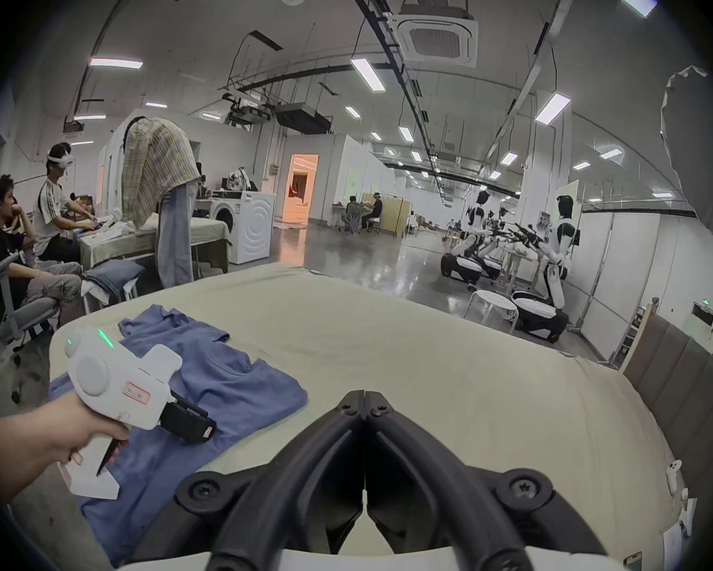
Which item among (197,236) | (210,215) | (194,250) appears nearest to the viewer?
(197,236)

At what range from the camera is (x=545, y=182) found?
163.10 inches

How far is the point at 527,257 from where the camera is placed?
2.944 m

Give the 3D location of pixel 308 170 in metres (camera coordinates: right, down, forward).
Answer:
(-1.671, -3.961, 7.343)

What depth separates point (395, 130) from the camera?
7241 mm

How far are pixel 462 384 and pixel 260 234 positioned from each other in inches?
108.14

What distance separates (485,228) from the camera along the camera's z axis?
3.414 metres

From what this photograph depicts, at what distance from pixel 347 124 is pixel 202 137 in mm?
5244

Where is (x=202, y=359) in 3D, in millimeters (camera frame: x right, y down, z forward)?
(-302, 140, 374)

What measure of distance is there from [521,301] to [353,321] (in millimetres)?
2215

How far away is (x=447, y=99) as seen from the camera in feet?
17.801

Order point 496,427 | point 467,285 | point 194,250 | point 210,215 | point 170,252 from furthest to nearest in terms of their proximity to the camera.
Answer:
point 467,285
point 210,215
point 194,250
point 170,252
point 496,427

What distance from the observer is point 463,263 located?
3.517 metres

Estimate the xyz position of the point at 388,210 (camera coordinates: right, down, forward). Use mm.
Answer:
(1075, -2534, 7556)

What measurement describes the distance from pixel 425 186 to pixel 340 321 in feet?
26.426

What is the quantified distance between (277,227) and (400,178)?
468.4cm

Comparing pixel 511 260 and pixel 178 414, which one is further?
pixel 511 260

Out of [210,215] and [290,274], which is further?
[210,215]

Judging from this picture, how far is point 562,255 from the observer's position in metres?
1.682

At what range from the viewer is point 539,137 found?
384.2 cm

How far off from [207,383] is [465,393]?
1.797ft

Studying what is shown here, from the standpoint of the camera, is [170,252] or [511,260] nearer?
[170,252]

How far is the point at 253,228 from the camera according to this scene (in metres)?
2.516
